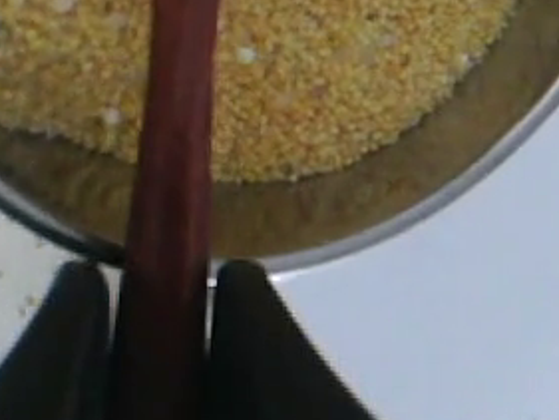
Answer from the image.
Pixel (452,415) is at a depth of 30.5 centimeters.
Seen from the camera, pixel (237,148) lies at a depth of 15.0 centimeters.
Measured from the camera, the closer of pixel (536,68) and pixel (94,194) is pixel (94,194).
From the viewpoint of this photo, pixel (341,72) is 15.4 centimeters away.
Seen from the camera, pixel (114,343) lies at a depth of 10.7 centimeters.
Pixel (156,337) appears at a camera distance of 10.7 centimeters.
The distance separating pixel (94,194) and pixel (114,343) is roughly 2.7 centimeters.
